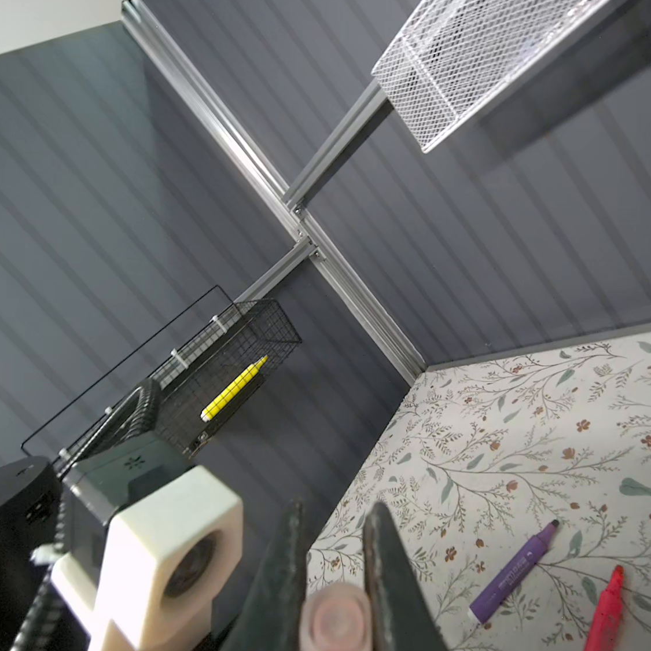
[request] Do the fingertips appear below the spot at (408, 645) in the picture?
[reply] No.
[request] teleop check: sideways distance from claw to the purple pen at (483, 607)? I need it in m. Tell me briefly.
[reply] From here, 0.142 m right.
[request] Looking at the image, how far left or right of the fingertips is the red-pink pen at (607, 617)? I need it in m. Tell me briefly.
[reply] Looks like 0.211 m right.
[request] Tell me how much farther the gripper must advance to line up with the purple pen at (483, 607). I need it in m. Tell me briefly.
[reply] 0.147 m in the pointing direction.
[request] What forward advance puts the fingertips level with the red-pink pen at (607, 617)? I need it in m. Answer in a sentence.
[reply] The red-pink pen at (607, 617) is 0.102 m ahead.
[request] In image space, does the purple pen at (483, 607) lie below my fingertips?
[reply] Yes.
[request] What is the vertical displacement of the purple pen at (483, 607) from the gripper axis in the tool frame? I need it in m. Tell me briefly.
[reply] Approximately 0.323 m down.
